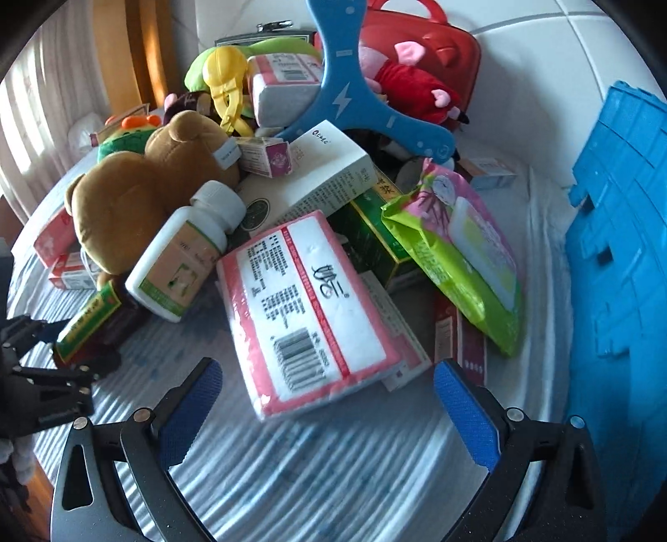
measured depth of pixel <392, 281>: 19.2 cm
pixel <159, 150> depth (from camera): 15.4 cm
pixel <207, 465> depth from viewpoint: 13.3 cm
